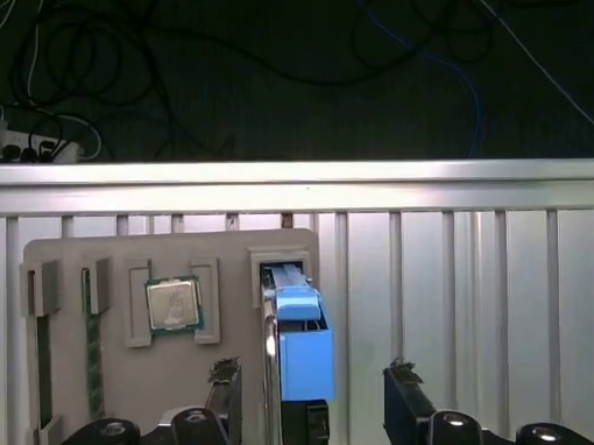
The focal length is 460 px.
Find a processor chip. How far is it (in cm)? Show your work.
Pixel: (170, 303)
Opposite edges: (170, 280), (175, 330)
Apparent size = sqrt((175 - 170)^2 + (330 - 280)^2) = 50 px
True size ≈ 3.4 cm
Depth = focal length * true size / apparent size = 460 * 3.4 / 50 = 31.3 cm
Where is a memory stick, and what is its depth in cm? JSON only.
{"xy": [89, 341], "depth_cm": 30.3}
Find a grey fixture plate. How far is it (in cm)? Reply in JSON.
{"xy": [57, 255], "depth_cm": 31.9}
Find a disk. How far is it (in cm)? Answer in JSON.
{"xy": [295, 334], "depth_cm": 17.6}
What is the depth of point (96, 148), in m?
1.151
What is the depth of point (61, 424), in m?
0.315
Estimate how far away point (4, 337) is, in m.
0.326
